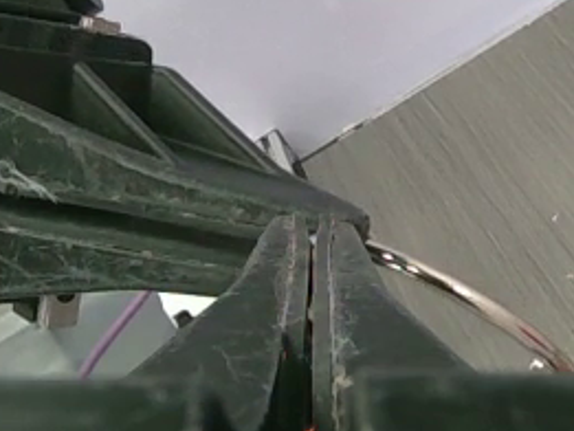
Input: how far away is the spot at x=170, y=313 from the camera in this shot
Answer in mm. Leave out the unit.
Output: 812
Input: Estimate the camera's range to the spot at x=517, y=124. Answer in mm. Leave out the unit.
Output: 744
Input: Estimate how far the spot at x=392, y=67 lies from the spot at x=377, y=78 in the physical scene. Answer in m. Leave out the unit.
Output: 0.02
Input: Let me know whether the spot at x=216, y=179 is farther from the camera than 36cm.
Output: No.
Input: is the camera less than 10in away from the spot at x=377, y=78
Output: No.
